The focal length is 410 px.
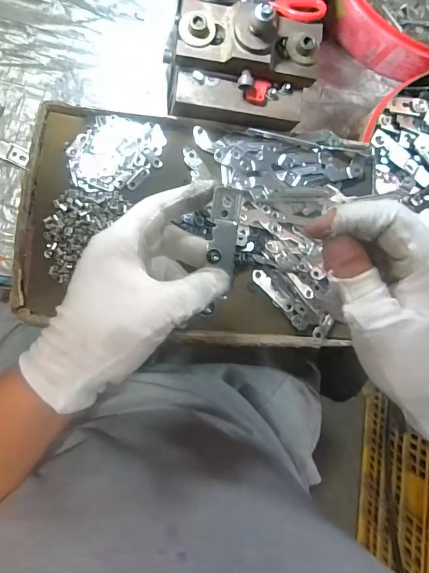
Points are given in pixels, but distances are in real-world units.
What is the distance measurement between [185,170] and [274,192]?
8.3 centimetres

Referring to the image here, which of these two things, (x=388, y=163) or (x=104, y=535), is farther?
(x=388, y=163)

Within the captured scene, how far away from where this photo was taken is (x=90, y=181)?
33.7 centimetres

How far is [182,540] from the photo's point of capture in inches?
9.98

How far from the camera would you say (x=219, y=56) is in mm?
314

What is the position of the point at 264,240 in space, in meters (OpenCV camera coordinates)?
(0.044, -0.044, 0.370)

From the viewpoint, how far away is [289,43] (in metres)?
0.32

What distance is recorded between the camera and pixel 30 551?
23.0 cm

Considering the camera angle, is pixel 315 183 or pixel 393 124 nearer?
pixel 315 183

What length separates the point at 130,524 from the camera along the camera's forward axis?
25.4cm

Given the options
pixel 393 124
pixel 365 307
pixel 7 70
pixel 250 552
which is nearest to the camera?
pixel 365 307

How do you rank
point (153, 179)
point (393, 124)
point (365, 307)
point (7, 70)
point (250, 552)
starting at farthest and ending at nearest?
point (393, 124)
point (7, 70)
point (153, 179)
point (250, 552)
point (365, 307)

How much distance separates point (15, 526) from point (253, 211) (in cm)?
28.2

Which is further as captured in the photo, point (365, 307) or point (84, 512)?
point (84, 512)

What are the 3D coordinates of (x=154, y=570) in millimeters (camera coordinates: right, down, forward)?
(-32, 144, 233)

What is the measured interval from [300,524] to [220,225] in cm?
19.6

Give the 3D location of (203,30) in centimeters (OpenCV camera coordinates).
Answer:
(-0.9, -20.4, 30.2)

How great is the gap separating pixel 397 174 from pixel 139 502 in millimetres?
401

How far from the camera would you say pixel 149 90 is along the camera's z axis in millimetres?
426

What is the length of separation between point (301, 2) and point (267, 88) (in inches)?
3.09

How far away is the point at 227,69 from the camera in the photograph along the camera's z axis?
31.7 centimetres

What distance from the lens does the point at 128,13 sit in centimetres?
41.7

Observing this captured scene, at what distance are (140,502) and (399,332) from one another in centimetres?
18.5
